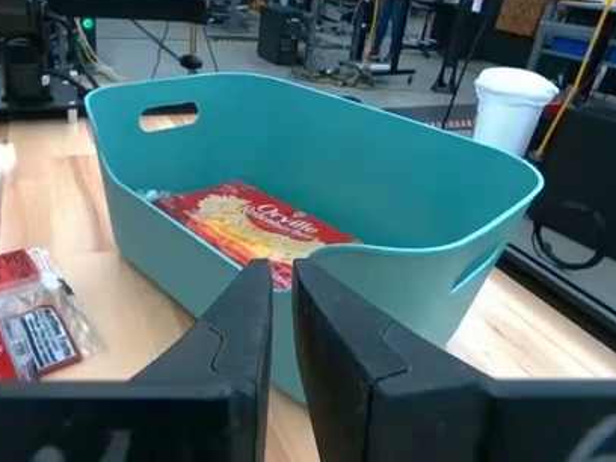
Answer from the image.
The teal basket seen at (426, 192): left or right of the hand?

Right.

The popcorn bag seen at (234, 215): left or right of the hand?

Left.

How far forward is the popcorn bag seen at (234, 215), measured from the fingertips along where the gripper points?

26.6 cm.

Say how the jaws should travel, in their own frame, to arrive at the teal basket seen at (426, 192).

Right 12.1 cm; down 6.7 cm; forward 23.1 cm.

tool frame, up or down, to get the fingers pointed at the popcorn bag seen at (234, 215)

Down.

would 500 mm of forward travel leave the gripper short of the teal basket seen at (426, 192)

No.

